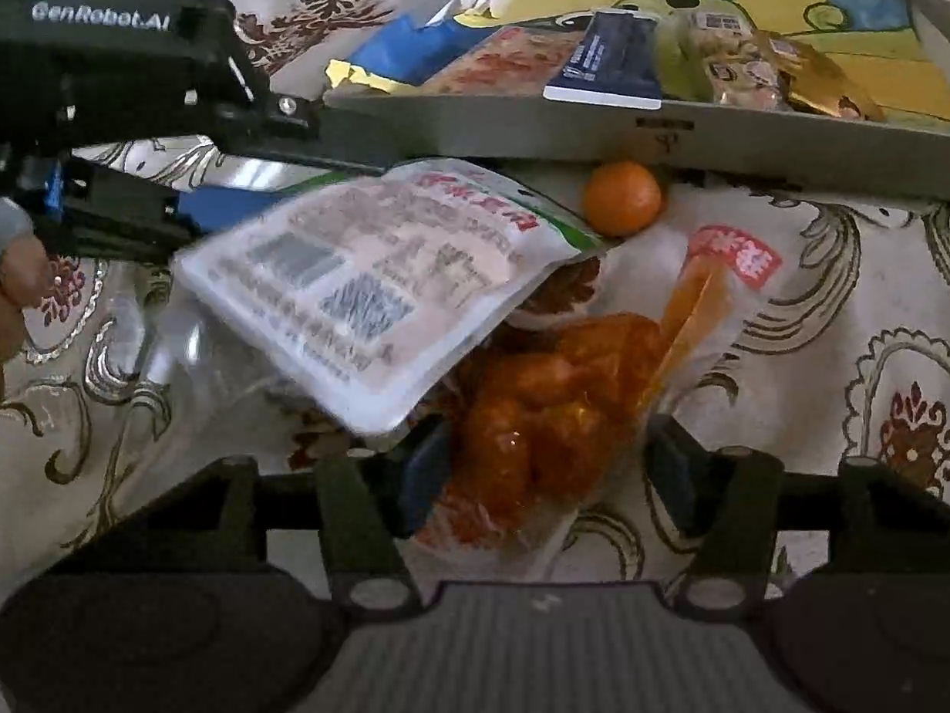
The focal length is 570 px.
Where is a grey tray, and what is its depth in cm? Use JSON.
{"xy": [696, 132], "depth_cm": 22.1}
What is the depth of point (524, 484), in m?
0.13
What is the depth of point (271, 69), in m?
0.35
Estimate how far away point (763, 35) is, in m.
0.28
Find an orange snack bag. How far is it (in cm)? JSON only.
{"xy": [557, 402], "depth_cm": 13.6}
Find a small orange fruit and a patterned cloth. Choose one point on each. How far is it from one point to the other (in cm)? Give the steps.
Small orange fruit: at (623, 199), depth ≈ 23.1 cm
Patterned cloth: at (928, 371), depth ≈ 15.6 cm
Difference in the image plane ≈ 11.3 cm
Depth difference = 23.1 − 15.6 = 7.5 cm
Distance = √(difference in the image plane² + depth difference²) = √(11.3² + 7.5²) = 13.6 cm
